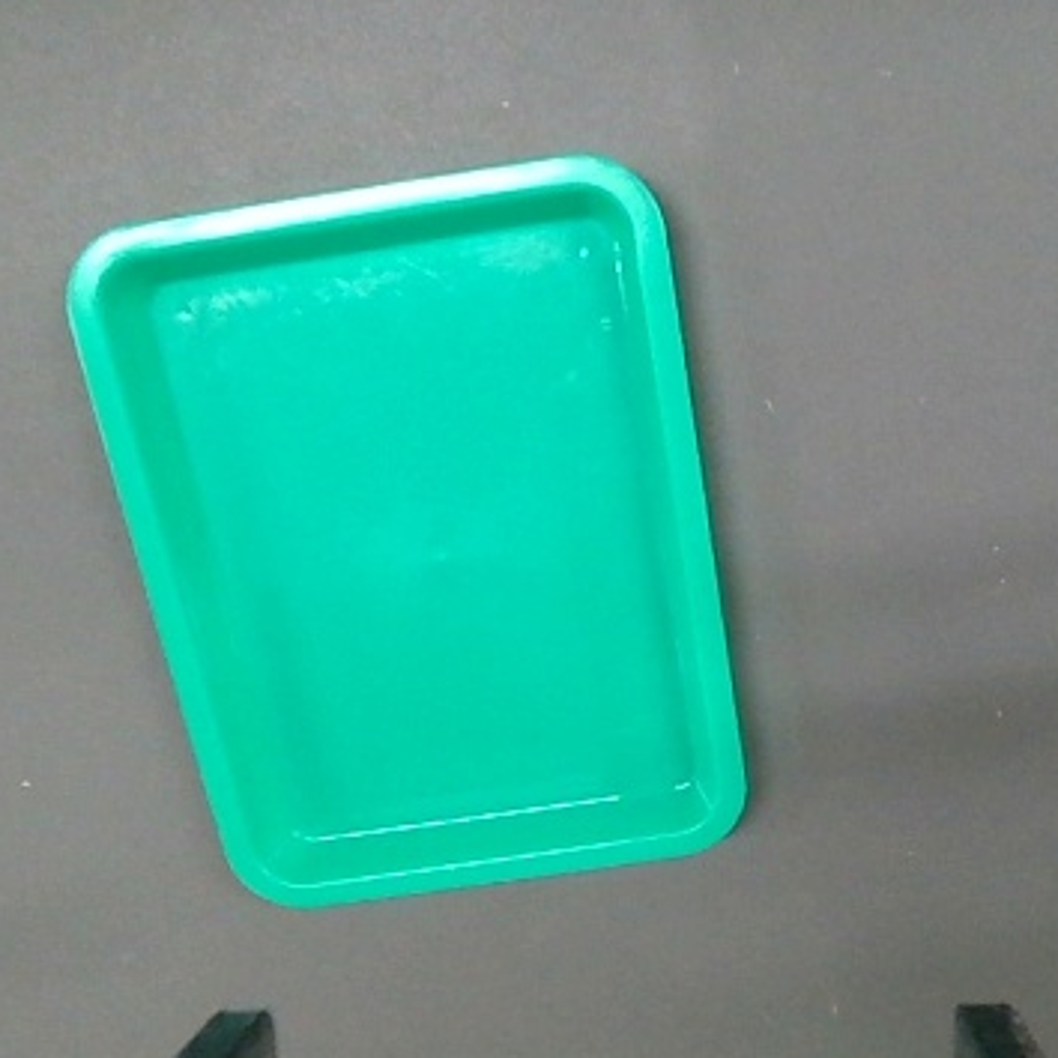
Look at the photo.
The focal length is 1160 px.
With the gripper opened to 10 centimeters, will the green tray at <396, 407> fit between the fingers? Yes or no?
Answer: No.
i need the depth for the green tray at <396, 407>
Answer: About 543 millimeters.
